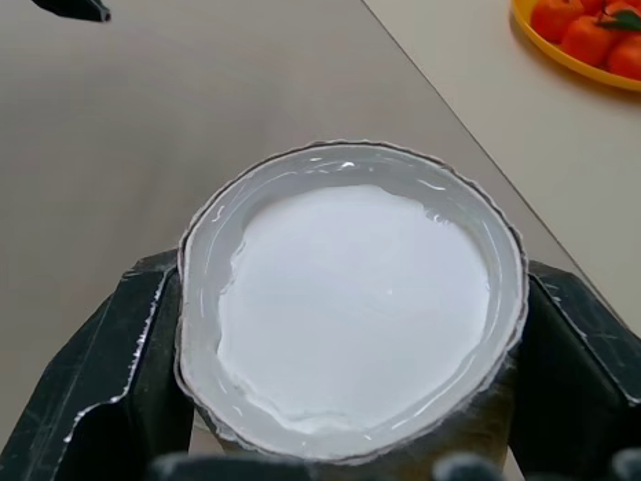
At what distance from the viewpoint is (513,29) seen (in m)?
0.494

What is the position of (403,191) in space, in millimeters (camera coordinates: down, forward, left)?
(-8, 90, -14)

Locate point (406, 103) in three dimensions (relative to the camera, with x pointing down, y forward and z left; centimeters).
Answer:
(-10.4, 41.5, -6.5)

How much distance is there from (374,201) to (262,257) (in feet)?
0.068

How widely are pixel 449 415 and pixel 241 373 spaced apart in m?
0.028

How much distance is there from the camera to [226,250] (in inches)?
3.53

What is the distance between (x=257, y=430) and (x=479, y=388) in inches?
1.10

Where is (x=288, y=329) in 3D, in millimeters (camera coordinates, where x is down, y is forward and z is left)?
(13, 81, 5)

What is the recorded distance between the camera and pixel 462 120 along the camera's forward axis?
40.9cm

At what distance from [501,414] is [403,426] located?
0.059ft

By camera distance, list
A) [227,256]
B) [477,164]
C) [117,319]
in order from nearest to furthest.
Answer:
[117,319] < [227,256] < [477,164]

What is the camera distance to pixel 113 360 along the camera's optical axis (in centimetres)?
6.1

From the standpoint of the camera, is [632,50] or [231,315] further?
[632,50]

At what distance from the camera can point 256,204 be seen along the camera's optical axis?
3.77 inches

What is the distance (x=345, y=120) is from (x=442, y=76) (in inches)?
4.07

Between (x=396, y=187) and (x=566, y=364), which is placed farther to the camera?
(x=396, y=187)

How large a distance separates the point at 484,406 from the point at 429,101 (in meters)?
0.377

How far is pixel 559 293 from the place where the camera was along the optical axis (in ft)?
0.252

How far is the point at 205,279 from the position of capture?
8.4cm

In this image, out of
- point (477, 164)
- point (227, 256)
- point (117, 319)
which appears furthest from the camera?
point (477, 164)

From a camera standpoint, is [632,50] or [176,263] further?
[632,50]

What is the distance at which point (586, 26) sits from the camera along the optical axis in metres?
0.445

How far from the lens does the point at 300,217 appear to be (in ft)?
0.305
